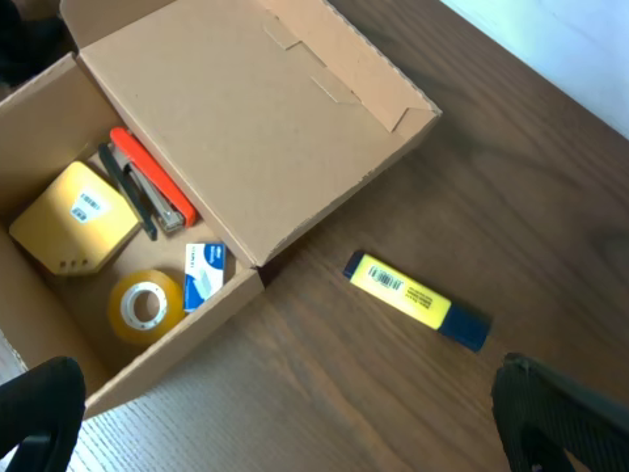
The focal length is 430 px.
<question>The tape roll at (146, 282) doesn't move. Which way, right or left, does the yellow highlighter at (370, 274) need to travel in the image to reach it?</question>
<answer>left</answer>
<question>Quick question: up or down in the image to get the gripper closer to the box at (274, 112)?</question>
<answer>up</answer>
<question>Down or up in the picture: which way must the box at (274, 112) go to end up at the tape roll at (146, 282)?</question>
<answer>down</answer>
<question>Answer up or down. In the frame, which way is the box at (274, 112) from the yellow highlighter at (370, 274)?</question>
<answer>up</answer>
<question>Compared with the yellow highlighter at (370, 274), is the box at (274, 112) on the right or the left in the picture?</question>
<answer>left</answer>
